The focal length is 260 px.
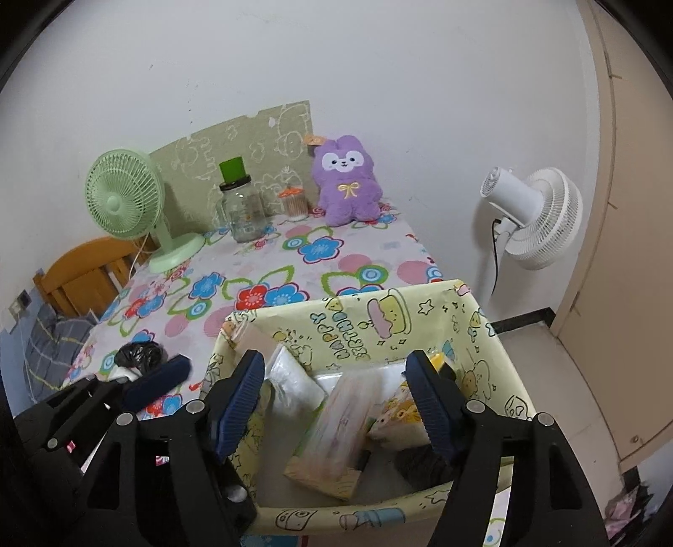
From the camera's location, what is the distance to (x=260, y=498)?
0.15m

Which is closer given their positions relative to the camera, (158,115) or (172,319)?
(172,319)

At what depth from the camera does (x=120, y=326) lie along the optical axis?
0.38m

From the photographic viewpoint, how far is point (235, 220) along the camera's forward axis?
510 mm

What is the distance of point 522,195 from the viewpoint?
46.0 cm

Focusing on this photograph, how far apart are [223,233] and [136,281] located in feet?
0.88

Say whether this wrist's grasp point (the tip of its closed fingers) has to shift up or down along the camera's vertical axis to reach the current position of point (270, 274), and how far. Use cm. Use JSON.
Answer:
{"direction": "up", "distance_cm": 6.0}

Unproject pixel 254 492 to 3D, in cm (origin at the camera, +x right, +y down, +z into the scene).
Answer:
(-6.4, 16.3, 15.2)

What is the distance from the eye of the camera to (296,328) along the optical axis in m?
0.20

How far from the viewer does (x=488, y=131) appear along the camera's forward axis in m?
0.53

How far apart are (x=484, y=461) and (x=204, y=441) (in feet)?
0.26

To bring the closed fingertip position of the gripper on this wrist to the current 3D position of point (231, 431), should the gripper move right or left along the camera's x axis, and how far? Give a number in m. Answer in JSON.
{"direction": "left", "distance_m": 0.035}

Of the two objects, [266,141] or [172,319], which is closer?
[172,319]

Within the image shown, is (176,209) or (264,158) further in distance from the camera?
(176,209)

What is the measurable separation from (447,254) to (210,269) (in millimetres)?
676

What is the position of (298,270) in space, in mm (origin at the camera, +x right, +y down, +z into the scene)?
(-59, -29, 419)

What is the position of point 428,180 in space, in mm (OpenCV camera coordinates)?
(253, -290, 621)

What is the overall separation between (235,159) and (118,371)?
1.443 ft

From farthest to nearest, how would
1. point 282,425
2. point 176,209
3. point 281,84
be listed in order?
point 176,209 > point 281,84 > point 282,425

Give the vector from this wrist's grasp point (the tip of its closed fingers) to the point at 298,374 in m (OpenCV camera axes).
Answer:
(-0.030, 0.031, 0.066)

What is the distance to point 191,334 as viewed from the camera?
13.12 inches

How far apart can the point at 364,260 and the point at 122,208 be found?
49.4 cm

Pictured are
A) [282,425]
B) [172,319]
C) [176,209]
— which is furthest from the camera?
[176,209]

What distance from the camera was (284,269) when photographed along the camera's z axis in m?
0.43

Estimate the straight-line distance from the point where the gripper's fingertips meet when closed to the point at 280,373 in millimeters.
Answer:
81

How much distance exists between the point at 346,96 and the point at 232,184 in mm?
334

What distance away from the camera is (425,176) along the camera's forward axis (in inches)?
24.20
